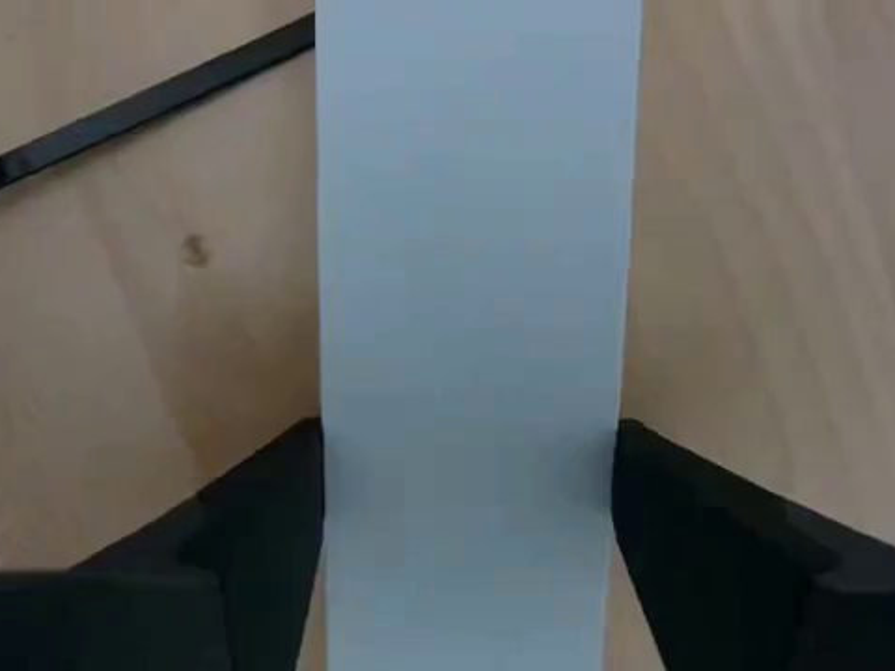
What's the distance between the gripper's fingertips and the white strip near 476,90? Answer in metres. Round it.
0.06m
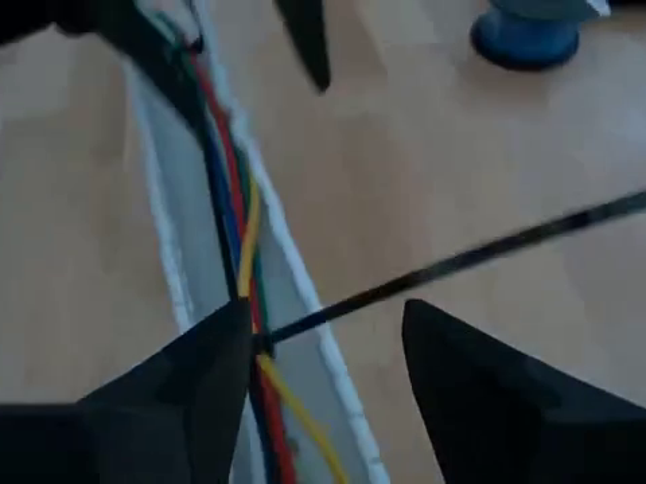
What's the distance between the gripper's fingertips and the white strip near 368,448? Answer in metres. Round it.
0.10m
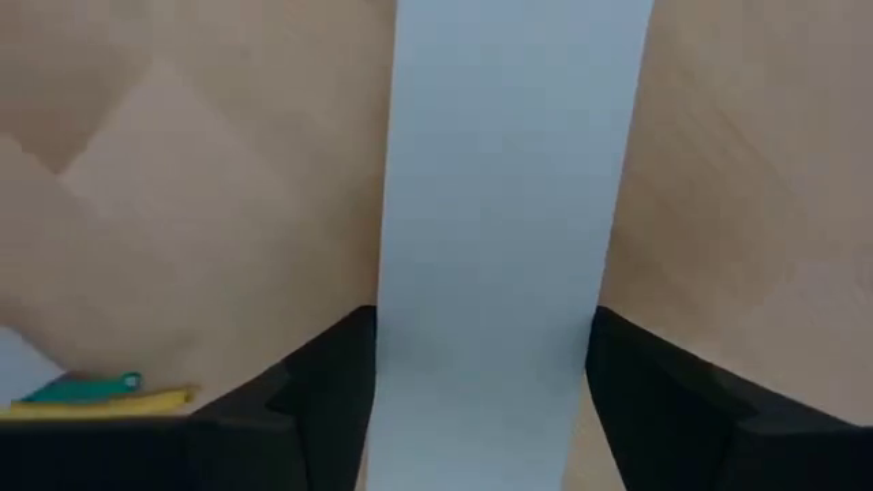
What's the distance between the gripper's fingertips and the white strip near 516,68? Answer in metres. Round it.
0.06m
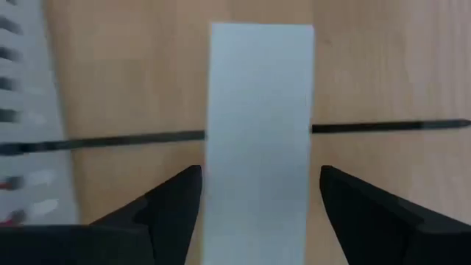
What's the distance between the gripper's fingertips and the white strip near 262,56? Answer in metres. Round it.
0.06m
